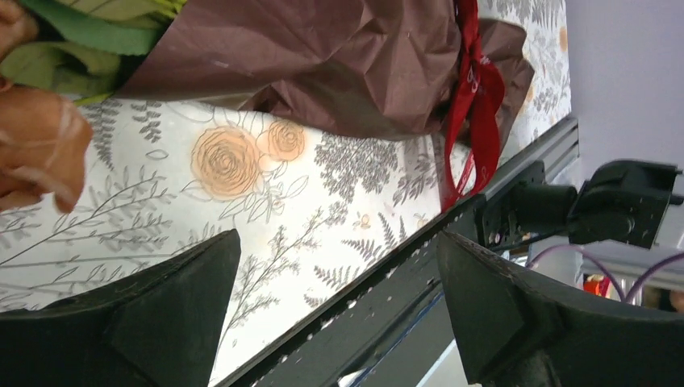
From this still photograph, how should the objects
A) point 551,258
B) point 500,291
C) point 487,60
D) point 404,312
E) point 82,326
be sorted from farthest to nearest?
point 551,258
point 404,312
point 487,60
point 500,291
point 82,326

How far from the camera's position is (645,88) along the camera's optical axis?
55.7 centimetres

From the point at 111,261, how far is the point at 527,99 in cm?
50.5

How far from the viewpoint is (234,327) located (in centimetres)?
19.8

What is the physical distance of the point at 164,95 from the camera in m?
0.132

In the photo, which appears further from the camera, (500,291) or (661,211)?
(661,211)

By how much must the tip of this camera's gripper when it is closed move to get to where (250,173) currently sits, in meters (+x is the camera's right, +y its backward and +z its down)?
(-0.052, -0.051, -0.032)

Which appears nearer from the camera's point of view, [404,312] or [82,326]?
[82,326]

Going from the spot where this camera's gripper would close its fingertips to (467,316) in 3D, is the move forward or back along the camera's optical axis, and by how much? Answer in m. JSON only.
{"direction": "back", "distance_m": 0.034}

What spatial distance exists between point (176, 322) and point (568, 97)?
0.699 m

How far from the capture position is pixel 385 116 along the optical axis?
0.687ft

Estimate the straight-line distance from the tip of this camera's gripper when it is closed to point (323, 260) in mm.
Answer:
96

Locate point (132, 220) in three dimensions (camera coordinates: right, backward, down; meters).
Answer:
(-0.099, -0.161, 0.011)

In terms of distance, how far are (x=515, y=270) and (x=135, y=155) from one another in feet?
0.537

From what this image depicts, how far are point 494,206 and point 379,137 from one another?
227 mm

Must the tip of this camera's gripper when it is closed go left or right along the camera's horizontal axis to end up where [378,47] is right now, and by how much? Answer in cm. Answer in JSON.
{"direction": "right", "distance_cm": 2.0}

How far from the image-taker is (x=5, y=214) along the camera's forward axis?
13.2 cm

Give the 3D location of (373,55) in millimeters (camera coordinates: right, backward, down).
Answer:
(16, -178, -73)

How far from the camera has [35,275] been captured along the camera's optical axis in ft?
0.454

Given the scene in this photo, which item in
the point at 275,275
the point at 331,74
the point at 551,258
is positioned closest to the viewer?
the point at 331,74

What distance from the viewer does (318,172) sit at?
0.766ft

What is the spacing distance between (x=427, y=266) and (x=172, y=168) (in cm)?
23.9

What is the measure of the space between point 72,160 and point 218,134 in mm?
89

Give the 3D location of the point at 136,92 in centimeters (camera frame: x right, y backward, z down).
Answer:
(-7.5, -12.4, -3.8)

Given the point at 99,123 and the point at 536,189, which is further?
the point at 536,189

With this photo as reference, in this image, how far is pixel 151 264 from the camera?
0.167 metres

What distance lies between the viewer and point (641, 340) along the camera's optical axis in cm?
4.8
